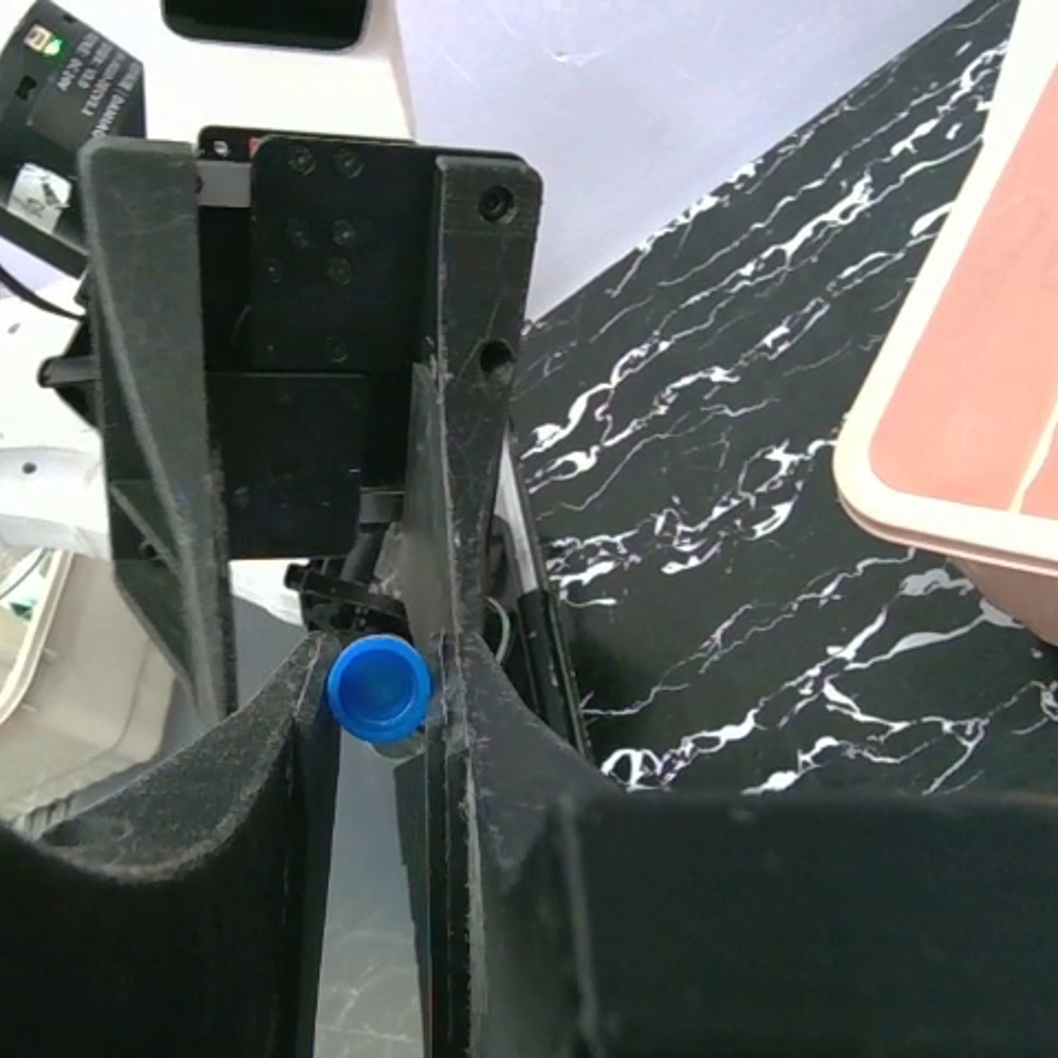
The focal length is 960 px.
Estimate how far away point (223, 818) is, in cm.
7.8
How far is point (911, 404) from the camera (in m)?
0.321
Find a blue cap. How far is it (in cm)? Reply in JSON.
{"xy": [378, 693], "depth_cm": 12.3}
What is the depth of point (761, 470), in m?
0.519
